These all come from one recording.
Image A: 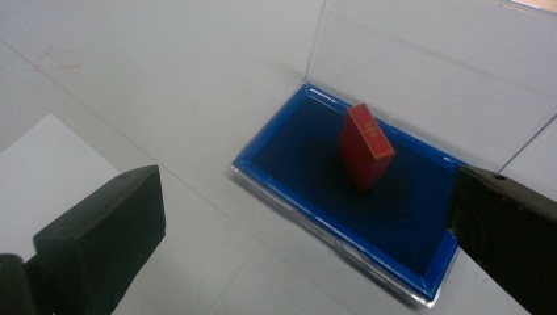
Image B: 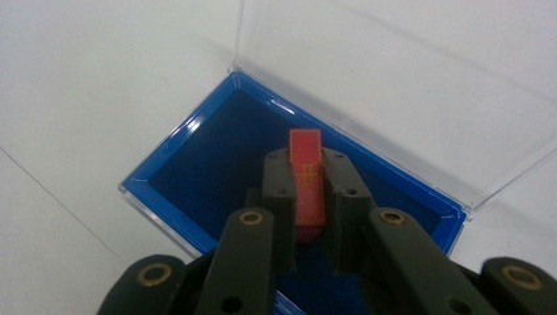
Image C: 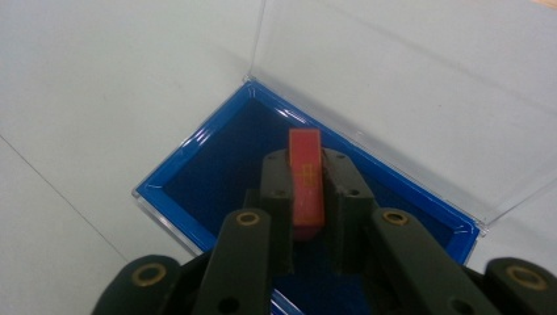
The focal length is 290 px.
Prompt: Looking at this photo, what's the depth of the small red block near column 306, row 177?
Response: Relative to the camera, the small red block near column 306, row 177 sits at a depth of 94 mm.

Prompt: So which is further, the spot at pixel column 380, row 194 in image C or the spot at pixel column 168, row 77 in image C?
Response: Of the spot at pixel column 380, row 194 in image C and the spot at pixel column 168, row 77 in image C, the one farther from the camera is the spot at pixel column 168, row 77 in image C.

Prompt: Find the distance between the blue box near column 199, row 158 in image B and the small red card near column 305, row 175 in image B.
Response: The direct distance between the blue box near column 199, row 158 in image B and the small red card near column 305, row 175 in image B works out to 63 mm.

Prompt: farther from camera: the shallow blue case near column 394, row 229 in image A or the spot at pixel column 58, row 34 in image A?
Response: From the camera's viewpoint, the farther of the shallow blue case near column 394, row 229 in image A and the spot at pixel column 58, row 34 in image A is the spot at pixel column 58, row 34 in image A.

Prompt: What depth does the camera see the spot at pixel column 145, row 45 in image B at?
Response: The distance from the camera to the spot at pixel column 145, row 45 in image B is 186 mm.

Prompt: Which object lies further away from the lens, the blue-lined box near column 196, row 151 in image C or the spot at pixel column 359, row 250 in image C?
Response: Between the spot at pixel column 359, row 250 in image C and the blue-lined box near column 196, row 151 in image C, the one that lies farther from the camera is the blue-lined box near column 196, row 151 in image C.

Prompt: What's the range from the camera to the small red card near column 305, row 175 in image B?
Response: From the lens, the small red card near column 305, row 175 in image B is about 94 mm away.

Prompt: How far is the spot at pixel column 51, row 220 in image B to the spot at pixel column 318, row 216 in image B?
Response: In the real scene, the spot at pixel column 51, row 220 in image B and the spot at pixel column 318, row 216 in image B are separated by 136 mm, point to point.

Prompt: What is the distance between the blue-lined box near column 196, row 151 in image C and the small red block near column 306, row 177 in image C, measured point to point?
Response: The 3D distance between the blue-lined box near column 196, row 151 in image C and the small red block near column 306, row 177 in image C comes to 69 mm.

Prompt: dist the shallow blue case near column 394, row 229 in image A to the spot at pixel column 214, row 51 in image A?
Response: From the shallow blue case near column 394, row 229 in image A to the spot at pixel column 214, row 51 in image A it is 210 mm.

